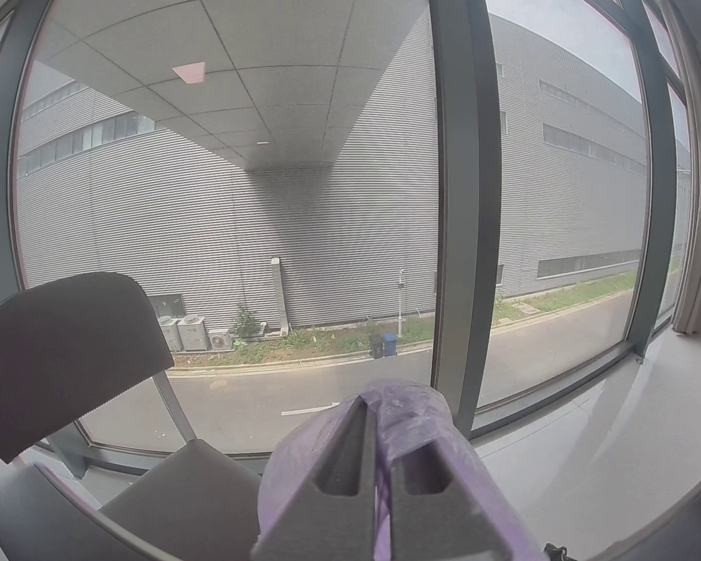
(1) Camera-to-surface at (573, 388) range? Tell me briefly.
Solution: Roughly 88.9 cm from the viewpoint.
(2) closest to cam between the surface at (494, 437) and the surface at (435, 261)? Tell me briefly.
Solution: The surface at (435, 261), I think.
(3) How far into the scene is the surface at (404, 222), counting from the camera? Tell me briefly.
Solution: Roughly 64.5 cm.
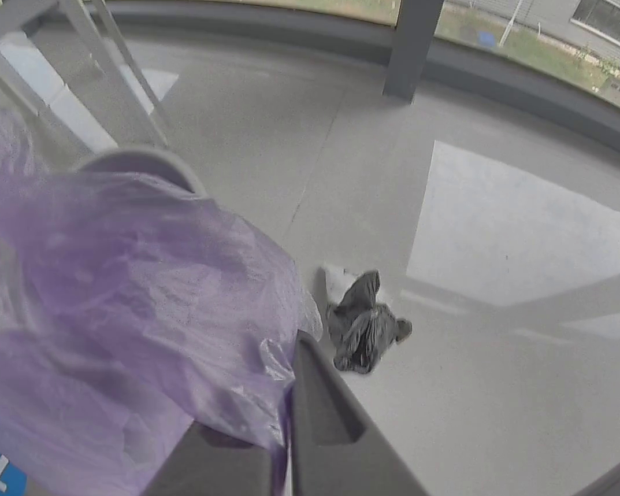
(4) Camera-to-surface at (475, 26) range? Tell me briefly.
Solution: Roughly 47.5 cm from the viewpoint.
(5) closest to cam between the surface at (319, 14) and the surface at (404, 438)? Tell me briefly.
Solution: The surface at (404, 438), I think.
(6) How far into the scene is the surface at (159, 37), counting from the camera? Tell me briefly.
Solution: Roughly 64.9 cm.
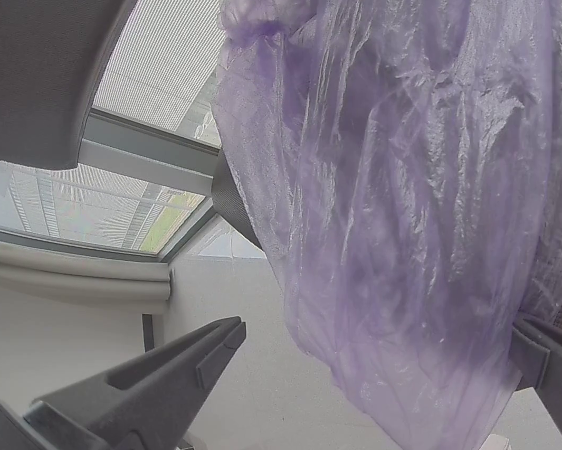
(7) Camera-to-surface at (307, 248) range? Tell me briefly.
Solution: Roughly 11.9 cm from the viewpoint.
(8) closest to cam between the surface at (190, 159) and the surface at (132, 269)? Tell me briefly.
Solution: The surface at (190, 159), I think.
(9) How far into the scene is the surface at (258, 118), counting from the camera? Tell me briefly.
Solution: Roughly 16.2 cm.
